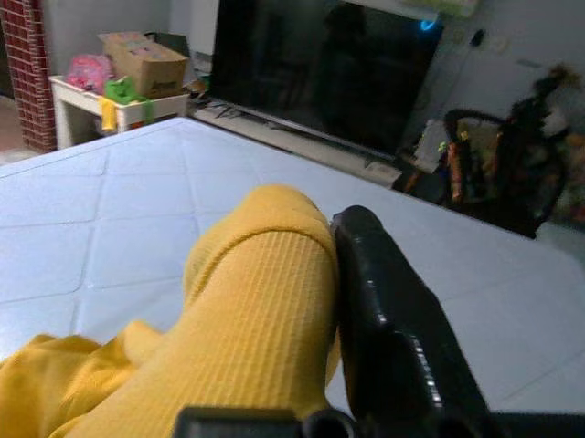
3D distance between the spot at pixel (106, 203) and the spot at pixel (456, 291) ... 420 mm
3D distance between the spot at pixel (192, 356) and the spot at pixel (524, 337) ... 428 mm
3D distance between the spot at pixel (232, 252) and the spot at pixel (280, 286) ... 13 mm
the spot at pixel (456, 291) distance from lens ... 437 mm
